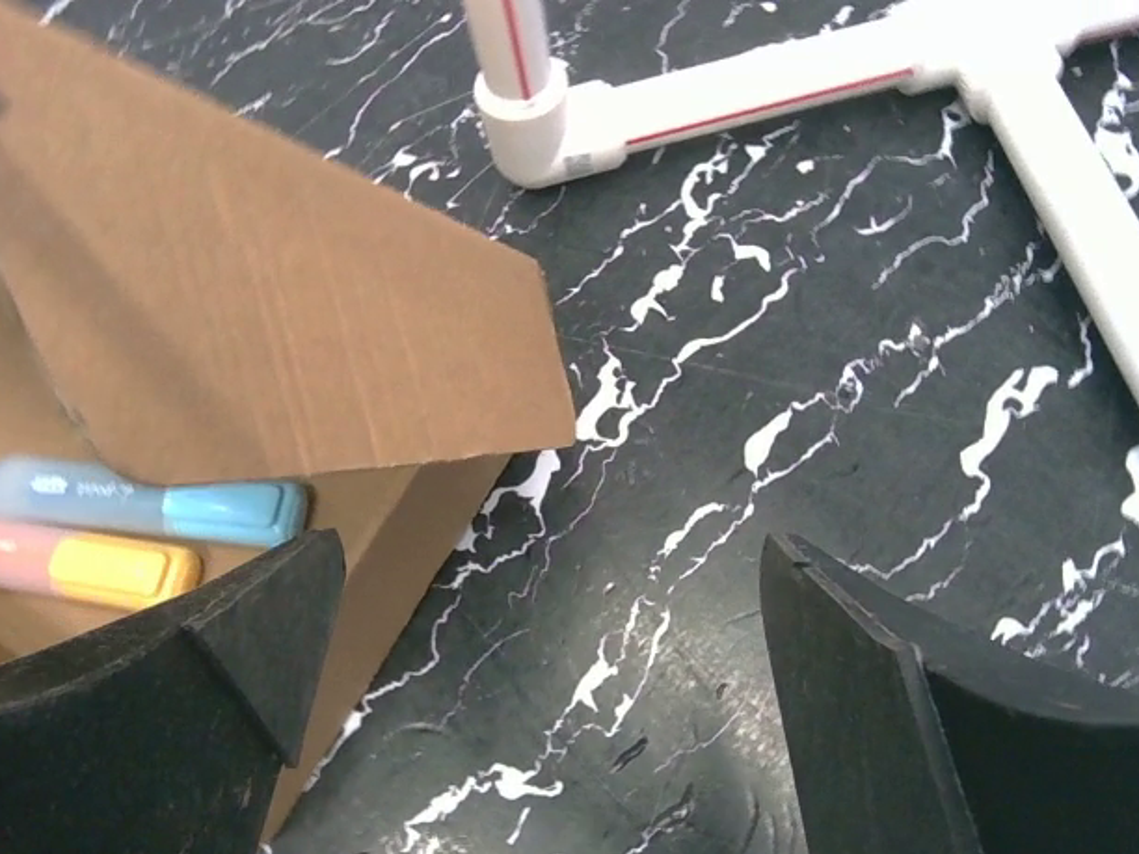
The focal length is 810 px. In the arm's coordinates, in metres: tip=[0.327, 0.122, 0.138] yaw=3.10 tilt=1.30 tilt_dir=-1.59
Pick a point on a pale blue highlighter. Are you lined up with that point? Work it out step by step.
Pale blue highlighter: at (51, 492)
Spot straight below the gripper: (589, 667)
Gap right in the picture ~ -0.188 m
Gap up in the picture ~ 0.062 m
Picture right, in the arm's axes = (cos(yaw), sin(yaw)) = (cos(3.10), sin(3.10)) = (-0.999, 0.042)
Picture up, in the arm's axes = (-sin(yaw), cos(yaw)) = (-0.042, -0.999)
Move = gap right * picture right + gap up * picture up = -0.188 * (-0.999, 0.042) + 0.062 * (-0.042, -0.999) = (0.185, -0.070) m
Target = tip + move = (0.327, 0.122) + (0.185, -0.070) = (0.512, 0.052) m
Length of the move = sqrt(0.185**2 + (-0.070)**2) = 0.198 m
Lined up (within 0.02 m)? 0.198 >= 0.02, so no
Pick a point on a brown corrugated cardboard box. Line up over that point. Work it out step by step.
Brown corrugated cardboard box: at (107, 280)
Spot straight below the gripper: (589, 667)
Gap right in the picture ~ -0.046 m
Gap up in the picture ~ 0.014 m
Picture right, in the arm's axes = (cos(yaw), sin(yaw)) = (cos(3.10), sin(3.10)) = (-0.999, 0.042)
Picture up, in the arm's axes = (-sin(yaw), cos(yaw)) = (-0.042, -0.999)
Move = gap right * picture right + gap up * picture up = -0.046 * (-0.999, 0.042) + 0.014 * (-0.042, -0.999) = (0.045, -0.016) m
Target = tip + move = (0.327, 0.122) + (0.045, -0.016) = (0.372, 0.106) m
Length of the move = sqrt(0.045**2 + (-0.016)**2) = 0.048 m
Already lined up (within 0.02 m)? 0.048 >= 0.02, so no
